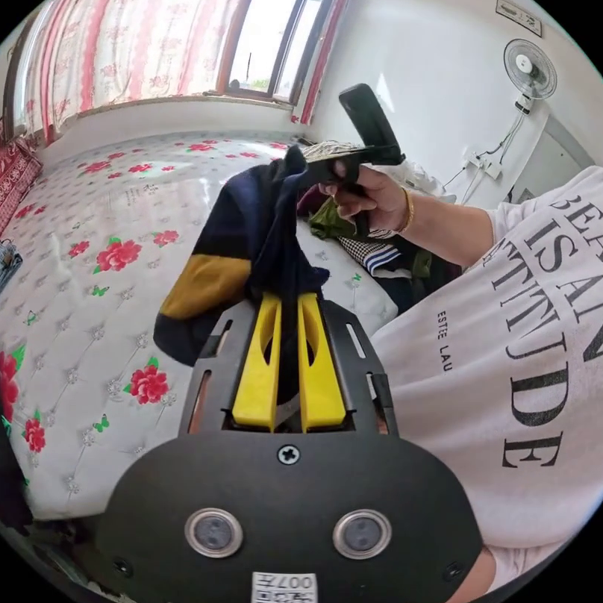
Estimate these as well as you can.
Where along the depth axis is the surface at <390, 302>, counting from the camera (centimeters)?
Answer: About 67 centimetres
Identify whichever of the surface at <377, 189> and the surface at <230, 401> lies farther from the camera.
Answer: The surface at <377, 189>
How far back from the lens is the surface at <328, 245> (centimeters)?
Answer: About 77 centimetres
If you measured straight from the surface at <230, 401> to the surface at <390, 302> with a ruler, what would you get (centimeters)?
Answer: About 69 centimetres
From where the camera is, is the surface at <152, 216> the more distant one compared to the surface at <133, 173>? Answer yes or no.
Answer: No
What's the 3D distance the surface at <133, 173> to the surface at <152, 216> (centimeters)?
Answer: About 56 centimetres
